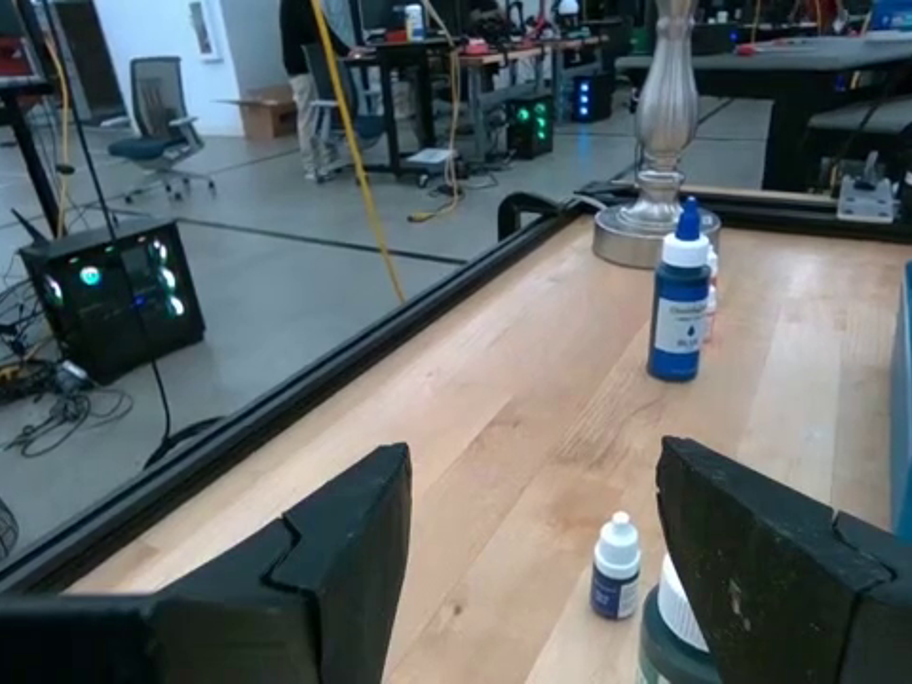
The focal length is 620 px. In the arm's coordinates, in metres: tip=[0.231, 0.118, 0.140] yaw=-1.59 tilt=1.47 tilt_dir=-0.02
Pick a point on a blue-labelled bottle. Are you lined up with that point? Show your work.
Blue-labelled bottle: pixel (681, 291)
Where the gripper would land if lowered straight down: below the picture
Gap right in the picture ≈ 0.117 m
Gap up in the picture ≈ 0.271 m
Picture right, in the arm's axes = (cos(yaw), sin(yaw)) = (cos(-1.59), sin(-1.59)) = (-0.019, -1.000)
Picture up, in the arm's axes = (-sin(yaw), cos(yaw)) = (1.000, -0.019)
Move = gap right × picture right + gap up × picture up = 0.117 × (-0.019, -1.000) + 0.271 × (1.000, -0.019) = (0.269, -0.122) m
Goal = tip + move = (0.231, 0.118) + (0.269, -0.122) = (0.500, -0.004) m
Length of the move = √(0.269² + (-0.122)²) = 0.295 m
Lined up (within 0.02 m)? 0.295 ≥ 0.02, so no
